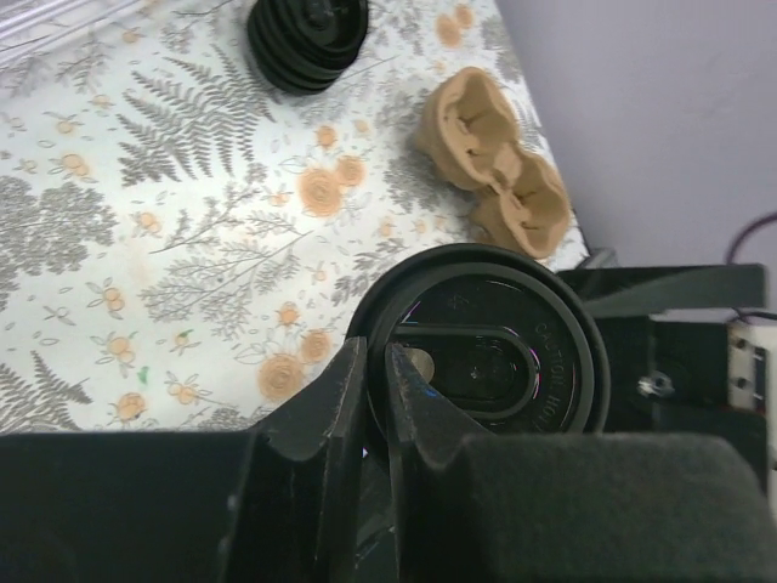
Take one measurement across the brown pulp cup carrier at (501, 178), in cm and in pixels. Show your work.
Actual size ≈ 21.7 cm
Edge pixels: (437, 88), (553, 250)
Size in the image = √((553 − 437)² + (250 − 88)²) = 199 px
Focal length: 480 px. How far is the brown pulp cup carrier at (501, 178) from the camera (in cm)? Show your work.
Distance from the camera = focal length × actual size ÷ size in the image = 480 × 21.7 ÷ 199 = 52.3 cm
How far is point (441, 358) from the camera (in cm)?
14.7
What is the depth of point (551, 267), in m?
0.640
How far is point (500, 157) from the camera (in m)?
0.496
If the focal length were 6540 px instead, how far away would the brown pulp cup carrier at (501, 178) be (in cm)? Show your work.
Distance from the camera = focal length × actual size ÷ size in the image = 6540 × 21.7 ÷ 199 = 713.2 cm
